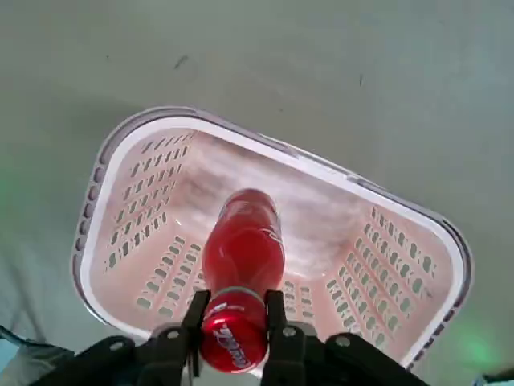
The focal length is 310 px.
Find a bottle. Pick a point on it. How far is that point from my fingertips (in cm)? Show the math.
Where the fingertips would meet: pixel (241, 303), depth ≈ 15.6 cm
Bottle: pixel (244, 249), depth ≈ 17.0 cm
Forward = object depth - fingertip depth = 17.0 - 15.6 = 1.4 cm
Right of the fingertips ≈ 0.1 cm
Down from the fingertips ≈ -2.4 cm
Distance = √(forward² + right² + down²) = √(1.4² + 0.1² + (-2.4)²) = 2.8 cm
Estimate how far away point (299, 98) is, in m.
0.360
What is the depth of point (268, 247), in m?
0.177
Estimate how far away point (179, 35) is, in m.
0.342
